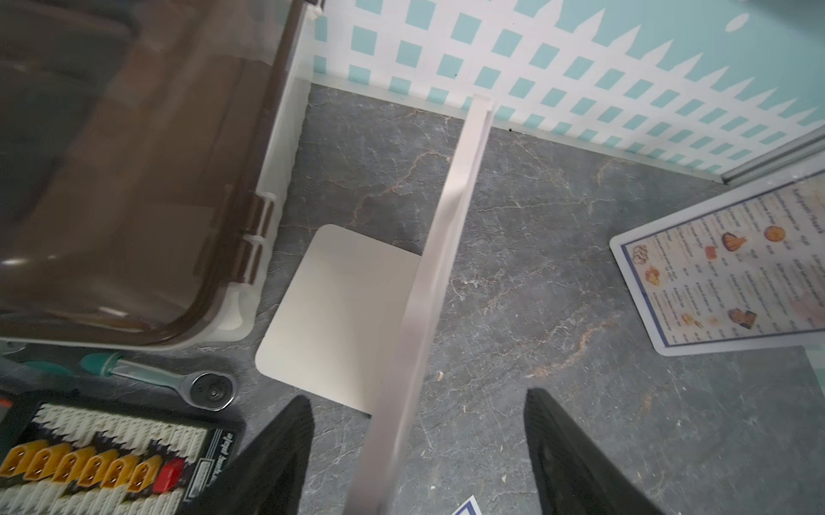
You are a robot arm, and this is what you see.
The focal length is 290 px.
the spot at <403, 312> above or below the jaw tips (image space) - above
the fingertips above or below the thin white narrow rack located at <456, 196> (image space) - below
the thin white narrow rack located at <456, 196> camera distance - 12cm
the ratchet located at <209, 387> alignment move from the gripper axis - left 16cm / down 11cm
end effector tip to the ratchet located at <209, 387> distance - 22cm
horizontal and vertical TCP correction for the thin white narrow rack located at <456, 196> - right 2cm / up 5cm
